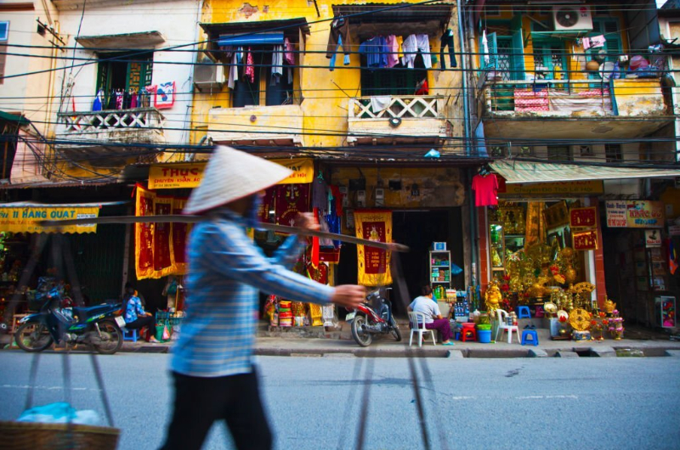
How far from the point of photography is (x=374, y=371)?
22.8 feet

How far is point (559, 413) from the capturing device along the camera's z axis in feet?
15.0

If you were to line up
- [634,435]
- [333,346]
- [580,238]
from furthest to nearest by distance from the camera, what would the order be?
[580,238]
[333,346]
[634,435]

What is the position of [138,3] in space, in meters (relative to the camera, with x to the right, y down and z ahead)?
(-5.65, -6.22, 13.59)

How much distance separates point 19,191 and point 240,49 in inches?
268

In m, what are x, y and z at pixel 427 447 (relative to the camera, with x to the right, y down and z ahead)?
(0.40, 1.03, 2.24)

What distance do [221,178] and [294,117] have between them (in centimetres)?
1053

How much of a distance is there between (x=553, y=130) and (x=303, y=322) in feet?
25.2

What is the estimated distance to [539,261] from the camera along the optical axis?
12688 millimetres

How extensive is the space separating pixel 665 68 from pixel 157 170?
12.3 metres

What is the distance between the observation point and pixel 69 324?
871 cm

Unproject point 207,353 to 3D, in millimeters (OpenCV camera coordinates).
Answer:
(-494, 481, 1807)

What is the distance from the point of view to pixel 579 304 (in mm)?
11500

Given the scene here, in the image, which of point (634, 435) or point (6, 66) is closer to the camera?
point (634, 435)

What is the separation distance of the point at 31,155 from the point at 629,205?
15452mm

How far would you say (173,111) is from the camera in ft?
42.7

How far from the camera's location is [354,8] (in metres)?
11.6

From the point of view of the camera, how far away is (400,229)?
13.7 metres

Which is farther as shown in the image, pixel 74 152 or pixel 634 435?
pixel 74 152

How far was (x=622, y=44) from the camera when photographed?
499 inches

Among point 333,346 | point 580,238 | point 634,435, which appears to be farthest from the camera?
point 580,238

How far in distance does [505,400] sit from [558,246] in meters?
8.68

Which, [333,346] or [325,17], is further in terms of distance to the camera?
[325,17]
